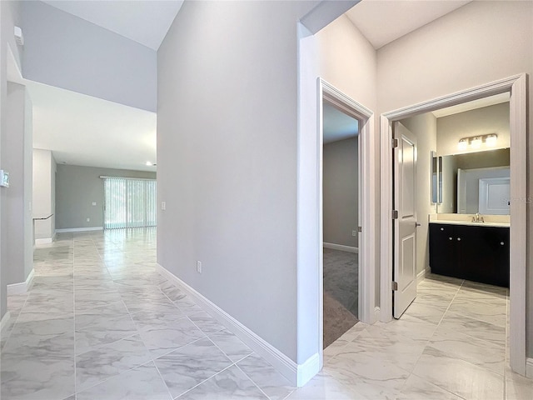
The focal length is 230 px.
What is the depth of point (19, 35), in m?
2.375
